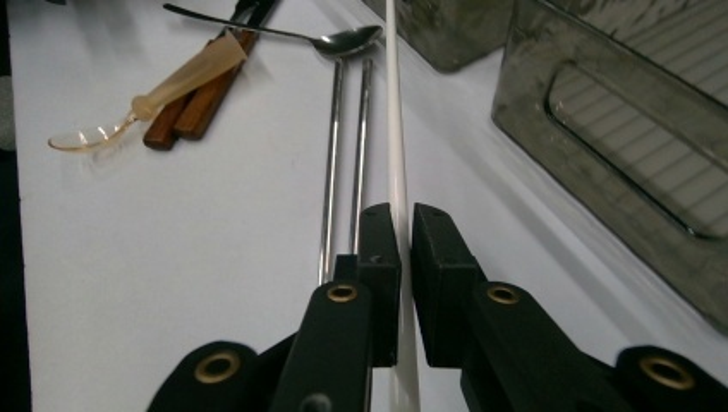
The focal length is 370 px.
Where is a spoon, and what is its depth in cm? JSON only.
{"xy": [220, 55], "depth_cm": 23.7}
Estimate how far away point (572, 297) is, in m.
0.16
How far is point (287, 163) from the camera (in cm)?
21.5
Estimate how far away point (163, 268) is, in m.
0.19
